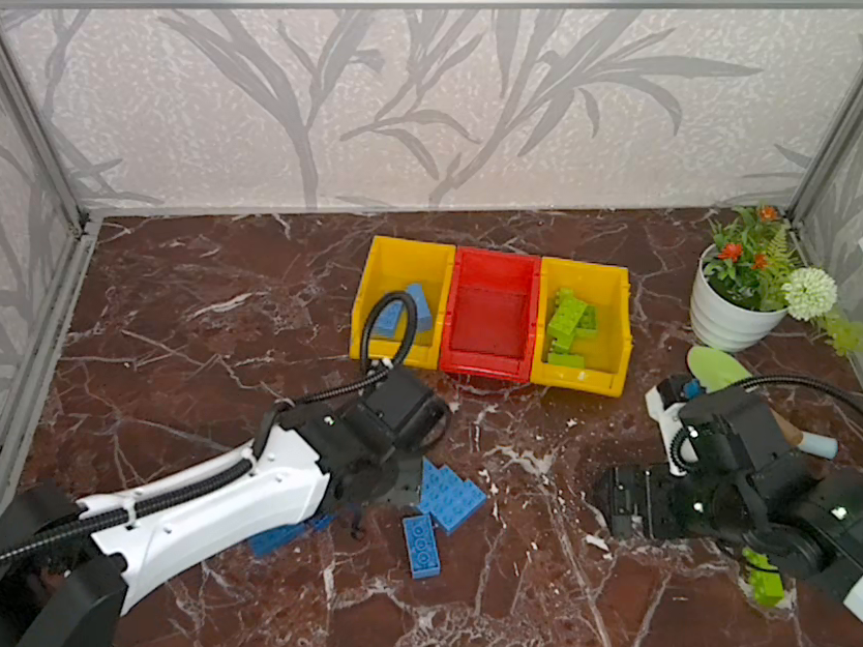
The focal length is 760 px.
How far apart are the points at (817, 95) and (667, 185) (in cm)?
24.9
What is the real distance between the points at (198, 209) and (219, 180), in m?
0.07
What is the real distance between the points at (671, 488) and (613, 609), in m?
0.23
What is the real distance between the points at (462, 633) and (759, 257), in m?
0.58
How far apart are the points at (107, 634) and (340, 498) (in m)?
0.21
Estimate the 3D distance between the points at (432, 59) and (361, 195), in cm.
27.5
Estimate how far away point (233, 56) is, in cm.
105.3
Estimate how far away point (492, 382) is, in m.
1.02
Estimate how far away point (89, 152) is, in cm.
117.4
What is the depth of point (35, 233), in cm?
117.3
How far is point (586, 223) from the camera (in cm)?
123.0
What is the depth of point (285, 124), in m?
1.14
